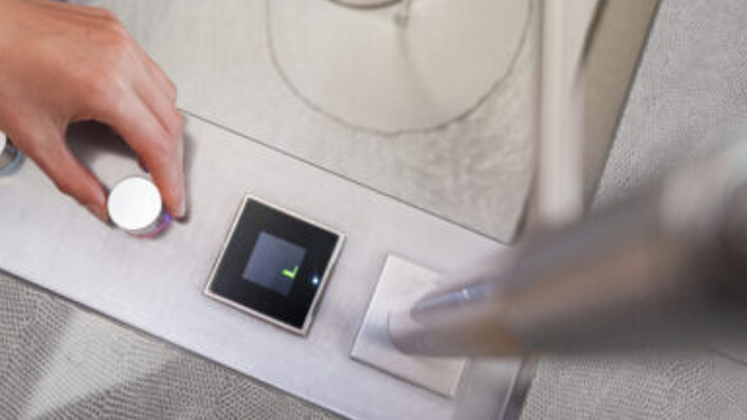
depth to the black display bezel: 670 millimeters
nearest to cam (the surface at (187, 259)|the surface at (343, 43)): The surface at (187, 259)
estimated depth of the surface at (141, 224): 658 millimeters
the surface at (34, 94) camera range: 665 millimeters
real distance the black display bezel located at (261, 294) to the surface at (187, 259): 49 millimeters
